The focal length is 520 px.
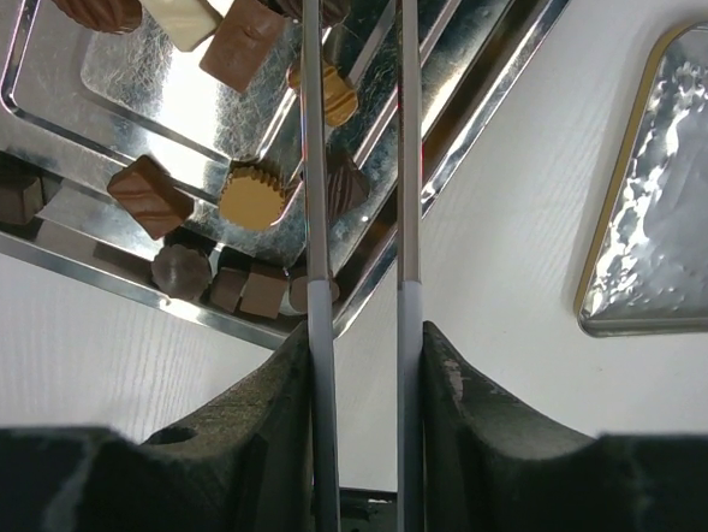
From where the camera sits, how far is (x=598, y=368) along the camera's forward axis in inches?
13.84

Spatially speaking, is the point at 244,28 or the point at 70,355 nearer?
the point at 244,28

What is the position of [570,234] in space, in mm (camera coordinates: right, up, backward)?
(125, 18, -294)

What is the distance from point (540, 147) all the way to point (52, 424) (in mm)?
329

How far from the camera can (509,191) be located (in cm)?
27.6

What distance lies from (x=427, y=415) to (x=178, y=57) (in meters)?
0.19

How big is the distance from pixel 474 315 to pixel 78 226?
22.3cm

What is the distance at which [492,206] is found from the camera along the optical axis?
0.918ft

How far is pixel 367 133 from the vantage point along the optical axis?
0.826ft

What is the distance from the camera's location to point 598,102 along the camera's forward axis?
25.6cm

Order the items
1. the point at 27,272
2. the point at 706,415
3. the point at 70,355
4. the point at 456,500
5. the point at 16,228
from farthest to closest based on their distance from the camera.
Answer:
the point at 706,415 > the point at 70,355 > the point at 27,272 > the point at 16,228 > the point at 456,500

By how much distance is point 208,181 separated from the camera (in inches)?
10.03

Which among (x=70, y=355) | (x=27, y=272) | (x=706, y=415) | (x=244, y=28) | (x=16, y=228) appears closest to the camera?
(x=244, y=28)

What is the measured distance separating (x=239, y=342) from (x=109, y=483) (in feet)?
0.92

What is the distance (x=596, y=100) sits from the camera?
0.839ft

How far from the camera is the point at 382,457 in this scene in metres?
0.37

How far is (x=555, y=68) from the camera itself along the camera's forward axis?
0.806ft

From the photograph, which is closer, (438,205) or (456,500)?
(456,500)

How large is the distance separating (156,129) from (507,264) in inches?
7.85

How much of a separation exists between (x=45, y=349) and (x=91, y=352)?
0.03 m

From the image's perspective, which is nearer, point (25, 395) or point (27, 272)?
point (27, 272)

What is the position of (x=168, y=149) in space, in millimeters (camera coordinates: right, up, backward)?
(-86, 54, -245)

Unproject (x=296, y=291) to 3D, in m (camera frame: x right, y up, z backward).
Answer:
(-0.030, -0.014, -0.276)
